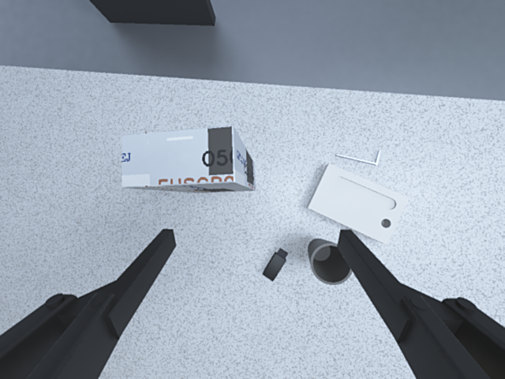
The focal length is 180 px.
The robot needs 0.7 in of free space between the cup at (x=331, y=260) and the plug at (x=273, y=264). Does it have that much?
yes
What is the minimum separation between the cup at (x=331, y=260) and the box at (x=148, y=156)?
4.0 in
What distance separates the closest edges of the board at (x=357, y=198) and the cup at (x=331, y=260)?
1.1 in
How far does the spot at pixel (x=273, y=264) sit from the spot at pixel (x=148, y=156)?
8.4 in
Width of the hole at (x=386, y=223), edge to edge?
0.5 in
